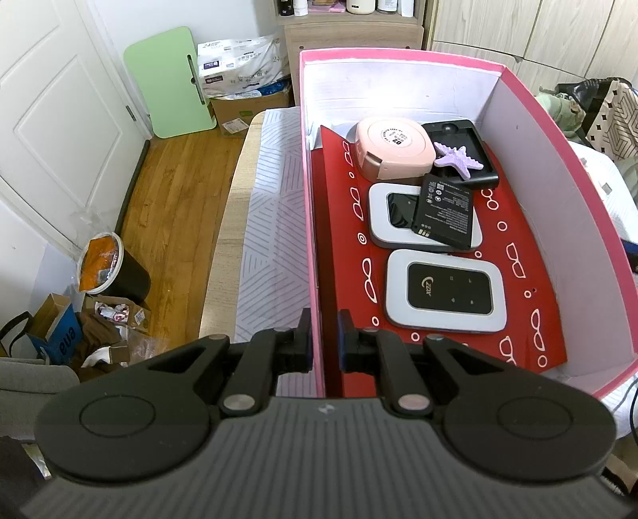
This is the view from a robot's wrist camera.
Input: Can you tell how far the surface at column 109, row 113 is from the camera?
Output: 101.8 centimetres
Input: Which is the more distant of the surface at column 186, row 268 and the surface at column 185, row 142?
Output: the surface at column 185, row 142
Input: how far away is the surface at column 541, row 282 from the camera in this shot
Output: 20.8 centimetres
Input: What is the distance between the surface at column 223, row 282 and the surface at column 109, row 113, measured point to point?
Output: 137.7 centimetres
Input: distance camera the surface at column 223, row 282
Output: 23.8 centimetres
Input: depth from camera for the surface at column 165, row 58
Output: 101.3 centimetres
